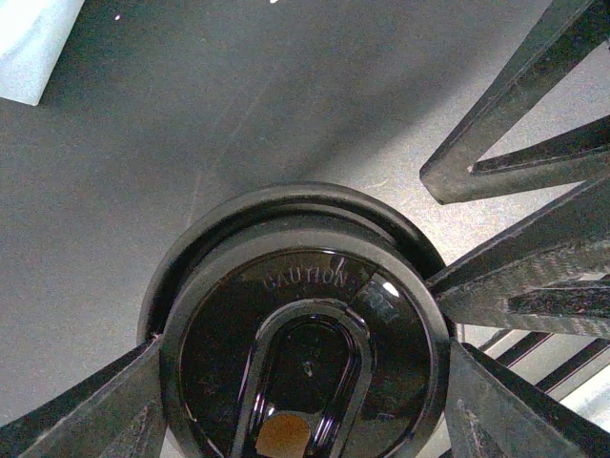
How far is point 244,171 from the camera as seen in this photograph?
0.202 metres

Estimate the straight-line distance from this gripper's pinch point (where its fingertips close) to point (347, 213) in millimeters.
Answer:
39

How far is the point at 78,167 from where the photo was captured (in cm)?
19.8

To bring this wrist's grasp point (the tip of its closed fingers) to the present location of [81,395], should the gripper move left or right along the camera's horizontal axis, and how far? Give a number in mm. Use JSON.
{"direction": "left", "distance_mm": 38}

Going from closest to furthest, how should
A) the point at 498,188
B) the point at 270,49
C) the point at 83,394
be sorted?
the point at 83,394
the point at 498,188
the point at 270,49

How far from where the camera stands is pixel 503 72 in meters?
0.102

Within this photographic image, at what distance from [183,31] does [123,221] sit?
10.5 centimetres

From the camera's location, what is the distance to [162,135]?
19.8cm

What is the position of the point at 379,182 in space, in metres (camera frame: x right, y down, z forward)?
(0.040, -0.027, 0.206)

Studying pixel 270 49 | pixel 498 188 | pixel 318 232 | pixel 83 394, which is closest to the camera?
pixel 83 394

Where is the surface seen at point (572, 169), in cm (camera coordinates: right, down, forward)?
(8.1, -1.9, 11.3)

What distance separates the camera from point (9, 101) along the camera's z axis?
0.191 metres

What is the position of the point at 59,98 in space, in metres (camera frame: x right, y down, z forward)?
(-0.128, -0.069, 0.192)

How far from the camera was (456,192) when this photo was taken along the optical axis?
0.415ft

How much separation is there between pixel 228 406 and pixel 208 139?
0.146 m

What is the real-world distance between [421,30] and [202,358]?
19.3 cm

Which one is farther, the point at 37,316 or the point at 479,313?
the point at 37,316

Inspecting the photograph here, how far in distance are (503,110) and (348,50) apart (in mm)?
117

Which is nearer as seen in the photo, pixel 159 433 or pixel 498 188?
pixel 159 433

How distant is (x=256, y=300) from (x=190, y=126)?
14.1cm

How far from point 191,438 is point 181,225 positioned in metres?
0.135

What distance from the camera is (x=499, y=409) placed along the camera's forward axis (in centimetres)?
6.1

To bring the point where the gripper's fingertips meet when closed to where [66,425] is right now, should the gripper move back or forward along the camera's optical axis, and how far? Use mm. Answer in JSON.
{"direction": "back", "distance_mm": 41}

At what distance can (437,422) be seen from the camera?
9.1 centimetres

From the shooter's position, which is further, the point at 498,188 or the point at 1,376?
the point at 1,376

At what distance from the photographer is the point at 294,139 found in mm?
201

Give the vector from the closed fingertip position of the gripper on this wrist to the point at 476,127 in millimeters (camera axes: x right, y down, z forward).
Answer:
(48, -63, 12)
